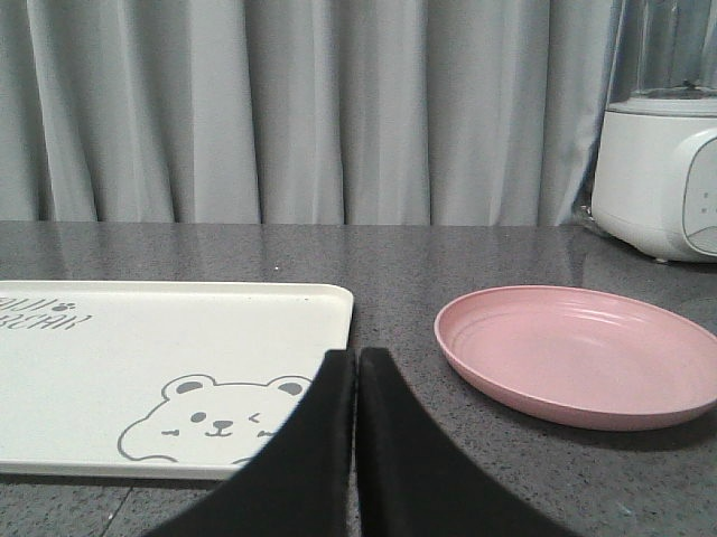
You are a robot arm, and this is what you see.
Input: What's the range from the camera to the surface at (92, 340)? A rough figure will do.
Output: approximately 18 inches
Input: Guess how far the surface at (262, 423) is from the lens. A rough figure will do.
Output: approximately 13 inches
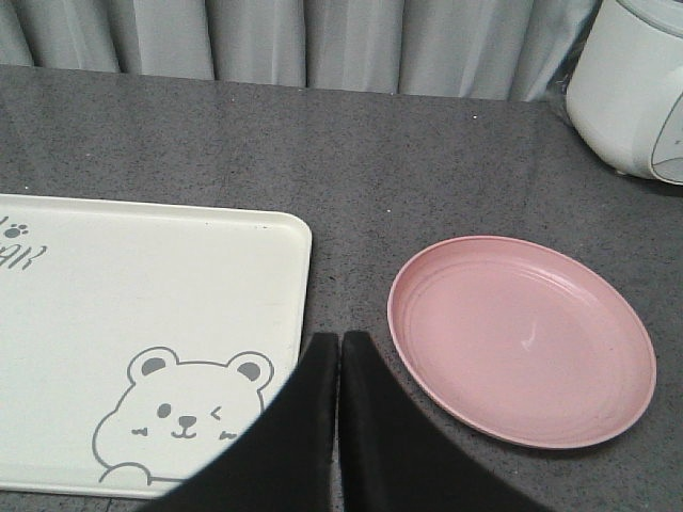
Input: What's the range from the camera to the surface at (329, 112)? A rough figure will do.
Output: approximately 27 inches
Input: Guess how far the surface at (561, 417) is from the lens. A rough figure will do.
Output: approximately 15 inches
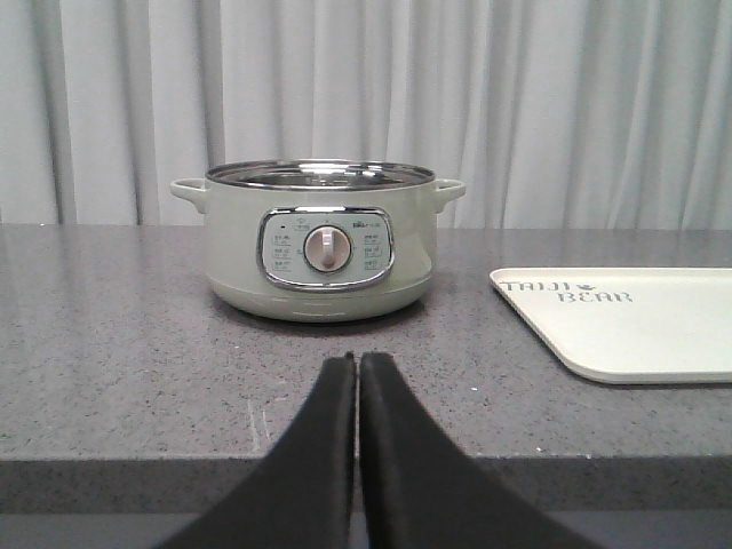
Input: What's the range from the camera to the surface at (18, 506)? A rough figure will do.
Output: approximately 13 inches
Input: Guess how far the surface at (397, 113) is from the lens. A rough figure will do.
Output: approximately 36 inches
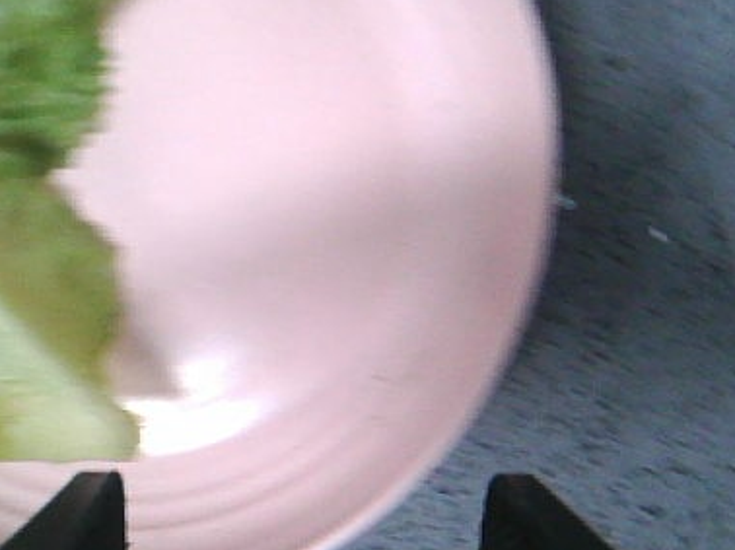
Input: What's the range from the camera to the surface at (370, 206)? A rough figure will do.
Output: approximately 9 inches
Input: Guess how far the surface at (568, 397) is from the lens. A rough figure will do.
Output: approximately 9 inches
